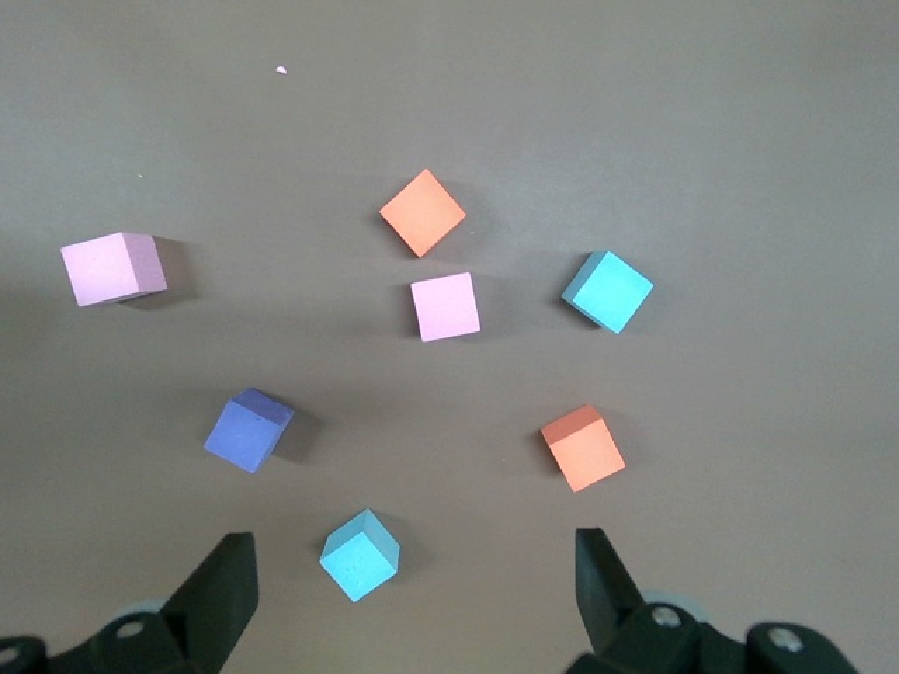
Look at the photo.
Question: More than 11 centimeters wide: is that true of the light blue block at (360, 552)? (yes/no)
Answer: no

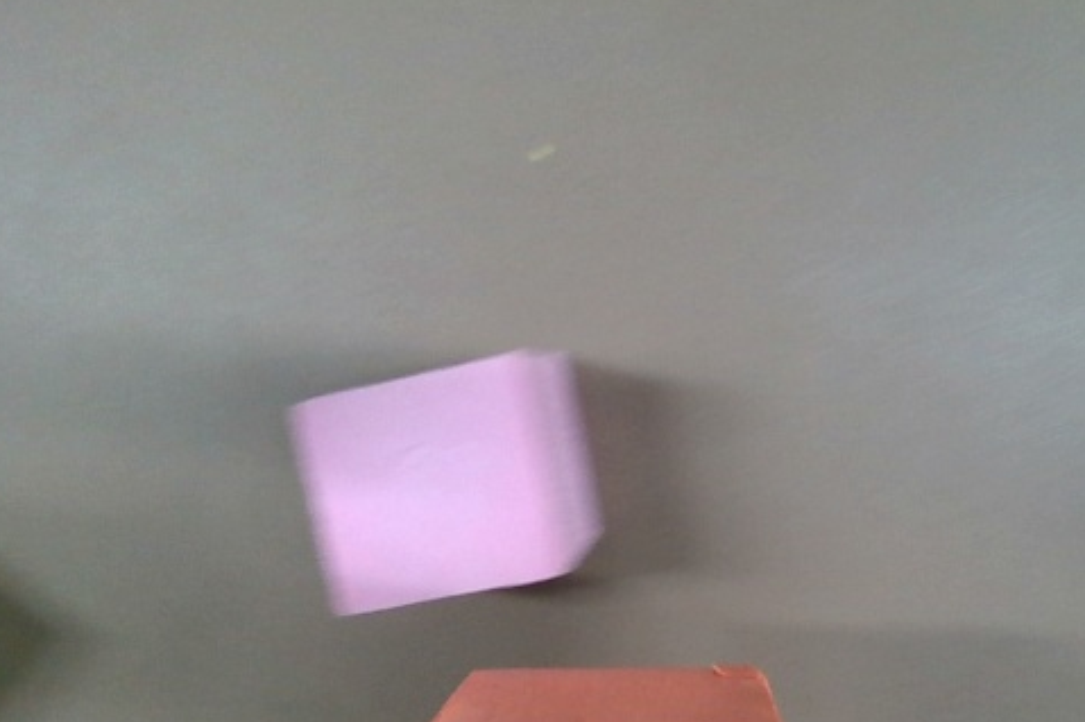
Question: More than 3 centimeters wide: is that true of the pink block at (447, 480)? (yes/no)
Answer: yes

